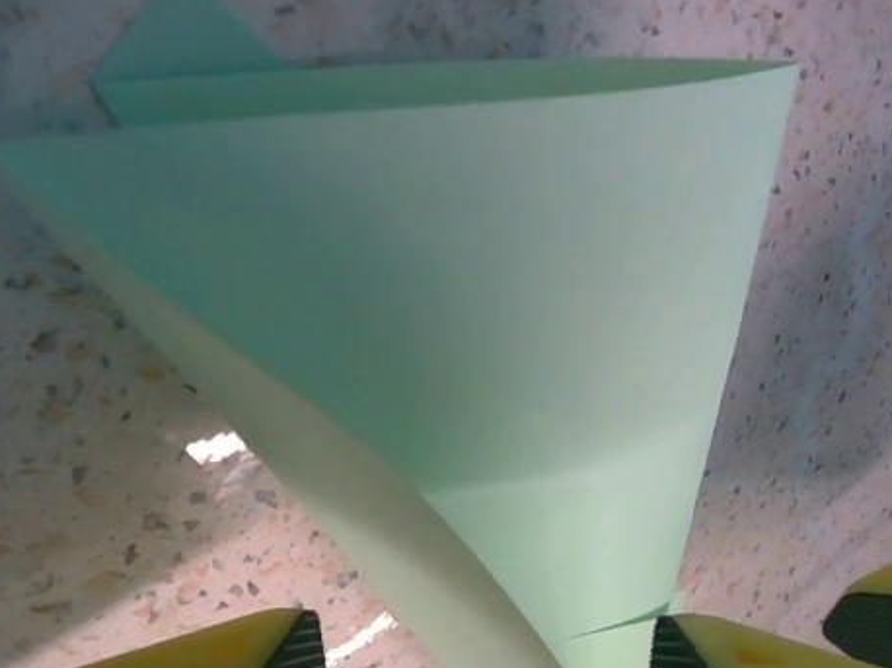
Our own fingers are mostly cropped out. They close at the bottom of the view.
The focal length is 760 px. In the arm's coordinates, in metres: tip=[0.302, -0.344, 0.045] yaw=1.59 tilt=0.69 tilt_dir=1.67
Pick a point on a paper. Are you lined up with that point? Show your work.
Paper: pixel (448, 285)
Going straight down, the gripper lands at: (389, 556)
Error right in the picture ~ 0.006 m
Error up in the picture ~ 0.042 m
Picture right, in the arm's axes = (cos(yaw), sin(yaw)) = (cos(1.59), sin(1.59)) = (-0.019, 1.000)
Picture up, in the arm's axes = (-sin(yaw), cos(yaw)) = (-1.000, -0.019)
Move = error right * picture right + error up * picture up = 0.006 * (-0.019, 1.000) + 0.042 * (-1.000, -0.019) = (-0.042, 0.005) m
New position = tip + move = (0.302, -0.344) + (-0.042, 0.005) = (0.260, -0.339) m
Length of the move = sqrt((-0.042)**2 + 0.005**2) = 0.042 m
Lined up (within 0.02 m)? 0.042 >= 0.02, so no
